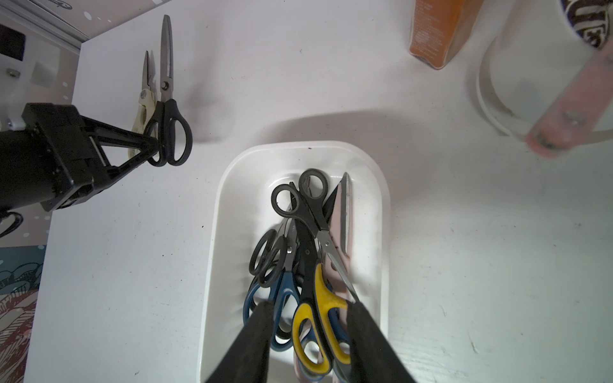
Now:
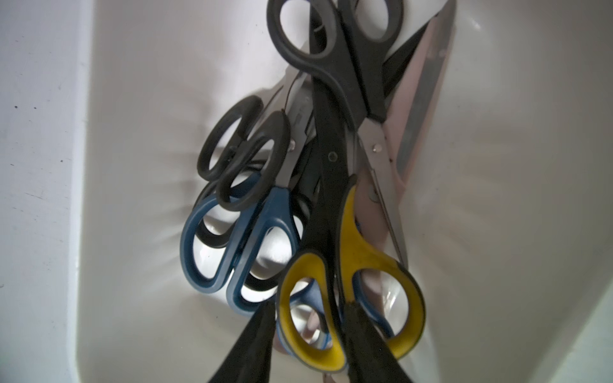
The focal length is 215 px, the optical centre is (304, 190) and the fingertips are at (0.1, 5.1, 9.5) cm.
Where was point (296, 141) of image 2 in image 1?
[292, 247]
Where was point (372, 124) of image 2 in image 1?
[322, 233]
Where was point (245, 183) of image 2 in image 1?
[270, 273]
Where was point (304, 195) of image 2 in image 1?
[300, 274]
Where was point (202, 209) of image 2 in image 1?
[252, 291]
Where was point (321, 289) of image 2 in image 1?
[309, 322]
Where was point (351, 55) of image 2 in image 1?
[308, 206]
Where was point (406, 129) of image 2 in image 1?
[341, 230]
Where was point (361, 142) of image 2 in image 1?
[319, 242]
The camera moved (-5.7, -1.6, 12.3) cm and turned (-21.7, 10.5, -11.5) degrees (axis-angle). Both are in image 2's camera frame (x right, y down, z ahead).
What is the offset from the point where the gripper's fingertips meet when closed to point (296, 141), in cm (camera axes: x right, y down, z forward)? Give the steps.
Same point in image 1: (292, 247)
Lens distortion: small
With the camera's turn undone = (292, 247) rotated by (21.7, -10.5, 11.5) degrees = (249, 157)
Parallax in x = 249 − 296 = -47 px
Pixels from centre = 249 − 304 = -55 px
Depth = (focal length × move right − pixels from centre × move ahead) / parallax = (215 × (-5.7) − (-55) × 12.3) / (-47) = (-1225.5 − (-676.5)) / (-47) = -549 / (-47) = 11.7 cm
Right of the camera ≈ -0.5 cm
Down from the camera ≈ -2.5 cm
Offset = (right, down, depth) − fingertips = (-0.5, -2.5, 11.7) − (0.1, 5.1, 9.5) = (-0.6, -7.6, 2.2) cm
If I closed now, would that point be between the fingertips? no
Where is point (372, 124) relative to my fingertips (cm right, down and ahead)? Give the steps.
Same point in image 1: (322, 233)
Lens distortion: small
With the camera's turn undone = (322, 233) rotated by (21.7, -10.5, 11.5) degrees = (282, 150)
Parallax in x = 282 − 372 = -90 px
Pixels from centre = 282 − 304 = -22 px
Depth = (focal length × move right − pixels from centre × move ahead) / parallax = (215 × (-5.7) − (-22) × 12.3) / (-90) = (-1225.5 − (-270.6)) / (-90) = -954.9 / (-90) = 10.6 cm
Right of the camera ≈ 3.3 cm
Down from the camera ≈ -3.0 cm
Offset = (right, down, depth) − fingertips = (3.3, -3.0, 10.6) − (0.1, 5.1, 9.5) = (3.2, -8.1, 1.1) cm
If I closed now, would that point be between the fingertips? no
